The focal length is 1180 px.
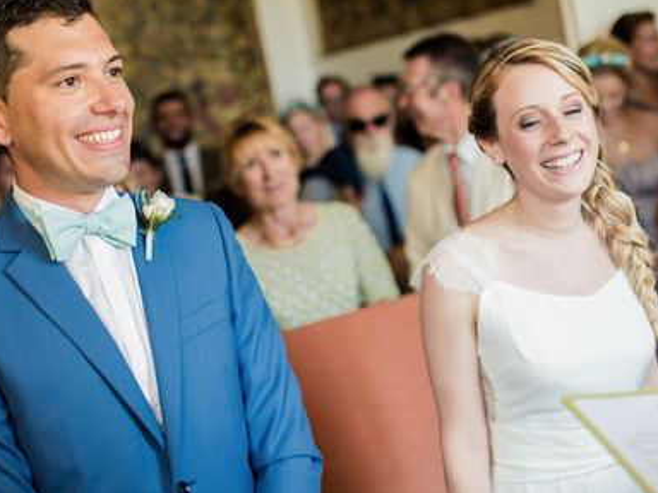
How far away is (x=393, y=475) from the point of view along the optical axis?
3412 millimetres

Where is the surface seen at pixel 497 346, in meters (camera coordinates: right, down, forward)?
(0.35, 0.21, 2.46)

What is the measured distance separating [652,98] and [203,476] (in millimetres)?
5029

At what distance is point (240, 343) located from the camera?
7.80 ft

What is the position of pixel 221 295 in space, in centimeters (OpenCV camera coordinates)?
(-21, 10, 235)

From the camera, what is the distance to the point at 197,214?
2423 mm

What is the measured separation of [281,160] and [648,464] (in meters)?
3.08

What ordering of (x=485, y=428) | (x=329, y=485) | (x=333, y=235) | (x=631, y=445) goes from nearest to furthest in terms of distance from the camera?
(x=631, y=445) < (x=485, y=428) < (x=329, y=485) < (x=333, y=235)

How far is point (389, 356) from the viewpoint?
3455mm

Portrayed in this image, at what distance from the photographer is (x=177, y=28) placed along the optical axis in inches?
436

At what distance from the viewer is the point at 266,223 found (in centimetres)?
468

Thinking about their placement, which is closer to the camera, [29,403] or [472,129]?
[29,403]

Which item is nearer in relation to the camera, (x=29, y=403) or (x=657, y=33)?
(x=29, y=403)

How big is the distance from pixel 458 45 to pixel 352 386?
1697 millimetres

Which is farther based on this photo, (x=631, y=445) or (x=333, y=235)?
(x=333, y=235)

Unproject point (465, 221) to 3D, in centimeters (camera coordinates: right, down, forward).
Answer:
(51, -9, 446)

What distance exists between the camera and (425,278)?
2.50m

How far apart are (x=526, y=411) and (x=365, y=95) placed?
4743mm

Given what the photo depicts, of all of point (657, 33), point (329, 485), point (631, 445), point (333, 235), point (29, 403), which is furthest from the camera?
point (657, 33)

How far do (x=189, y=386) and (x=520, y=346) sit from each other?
69 centimetres

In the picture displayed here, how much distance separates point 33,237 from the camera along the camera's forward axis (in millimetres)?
2244

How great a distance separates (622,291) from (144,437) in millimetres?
1076

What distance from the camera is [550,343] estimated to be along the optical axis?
97.0 inches
